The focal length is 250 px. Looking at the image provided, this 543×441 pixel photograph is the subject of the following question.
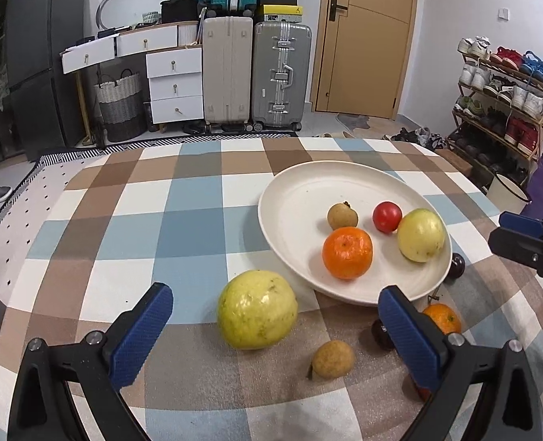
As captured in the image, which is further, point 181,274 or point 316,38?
point 316,38

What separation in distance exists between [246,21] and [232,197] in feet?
4.521

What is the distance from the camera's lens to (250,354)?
14.8 cm

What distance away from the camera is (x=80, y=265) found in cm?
18.3

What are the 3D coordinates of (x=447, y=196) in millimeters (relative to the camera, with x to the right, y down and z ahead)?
(275, -36, 313)

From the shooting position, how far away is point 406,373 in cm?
13.4

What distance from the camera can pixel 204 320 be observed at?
0.539 feet

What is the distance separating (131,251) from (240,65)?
4.658 ft

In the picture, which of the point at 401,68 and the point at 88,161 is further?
the point at 401,68

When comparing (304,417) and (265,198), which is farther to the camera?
(265,198)

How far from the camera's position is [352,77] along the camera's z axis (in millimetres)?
1832

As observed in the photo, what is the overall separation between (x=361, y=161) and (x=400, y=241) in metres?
0.198

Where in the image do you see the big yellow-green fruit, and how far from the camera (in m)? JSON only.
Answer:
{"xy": [256, 315], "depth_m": 0.127}

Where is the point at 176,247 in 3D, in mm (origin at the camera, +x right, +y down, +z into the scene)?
(-87, 25, 215)

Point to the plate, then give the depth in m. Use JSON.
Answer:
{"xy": [302, 191], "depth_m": 0.280}

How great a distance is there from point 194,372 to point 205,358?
13 mm

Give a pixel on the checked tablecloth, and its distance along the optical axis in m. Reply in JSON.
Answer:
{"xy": [186, 219], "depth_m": 0.243}

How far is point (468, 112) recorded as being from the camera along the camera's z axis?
1063mm

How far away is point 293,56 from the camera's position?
1.236 m

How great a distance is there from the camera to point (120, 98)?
120.8cm
